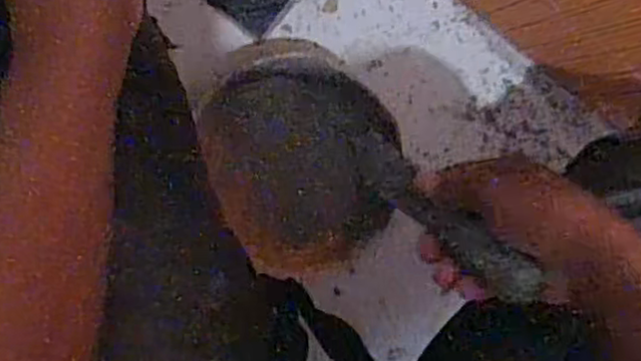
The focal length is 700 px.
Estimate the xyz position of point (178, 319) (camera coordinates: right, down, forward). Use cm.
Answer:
(-7.1, 6.9, 35.0)

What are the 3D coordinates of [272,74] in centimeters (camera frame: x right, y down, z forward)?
(-4.2, -9.3, 59.8)

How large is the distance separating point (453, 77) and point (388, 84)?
0.070 metres

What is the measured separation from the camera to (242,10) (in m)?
0.631

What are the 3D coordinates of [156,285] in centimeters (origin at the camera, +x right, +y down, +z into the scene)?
(-8.2, 5.2, 34.6)

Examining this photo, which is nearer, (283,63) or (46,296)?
(46,296)

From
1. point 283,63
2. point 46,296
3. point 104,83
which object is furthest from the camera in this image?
point 283,63

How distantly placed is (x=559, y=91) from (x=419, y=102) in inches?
5.82

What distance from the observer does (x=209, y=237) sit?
37.9 centimetres

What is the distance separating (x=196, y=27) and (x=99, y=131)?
11.41 inches

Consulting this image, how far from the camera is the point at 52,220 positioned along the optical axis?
319 mm

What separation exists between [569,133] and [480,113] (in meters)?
0.091

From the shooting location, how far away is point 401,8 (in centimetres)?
67.3

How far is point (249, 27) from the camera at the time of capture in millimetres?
635

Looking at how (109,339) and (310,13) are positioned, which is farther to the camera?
(310,13)

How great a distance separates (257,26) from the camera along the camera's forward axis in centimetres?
63.7

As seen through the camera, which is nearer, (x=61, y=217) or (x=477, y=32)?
(x=61, y=217)

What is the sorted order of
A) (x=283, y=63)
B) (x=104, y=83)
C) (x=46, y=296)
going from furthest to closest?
(x=283, y=63) → (x=104, y=83) → (x=46, y=296)

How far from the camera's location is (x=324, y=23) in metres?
0.655

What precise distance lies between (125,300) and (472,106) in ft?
1.513

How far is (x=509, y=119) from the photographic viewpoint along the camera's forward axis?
70.9cm

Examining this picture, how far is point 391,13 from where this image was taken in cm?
67.2
